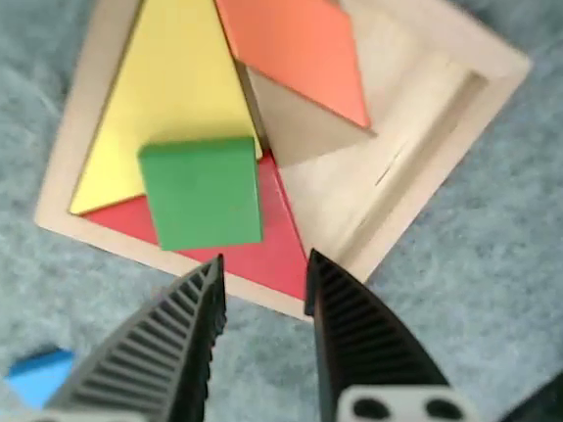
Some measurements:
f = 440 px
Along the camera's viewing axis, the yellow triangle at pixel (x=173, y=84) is 116mm out.
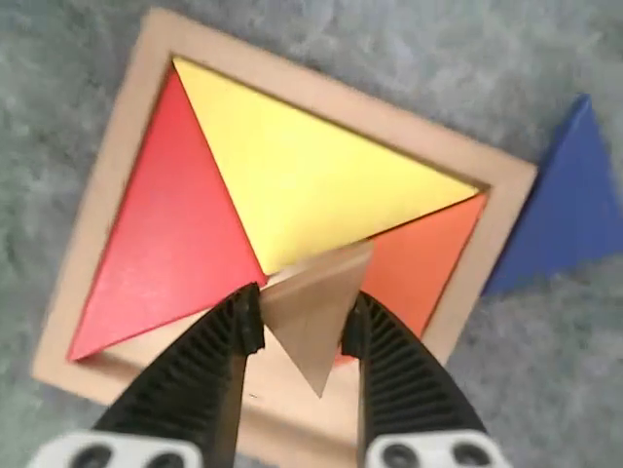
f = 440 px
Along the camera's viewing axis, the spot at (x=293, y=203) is 134mm out.
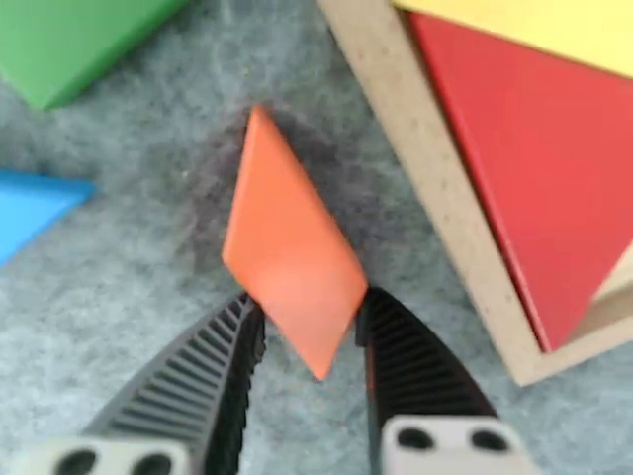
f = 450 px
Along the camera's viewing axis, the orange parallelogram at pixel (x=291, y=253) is 113mm out.
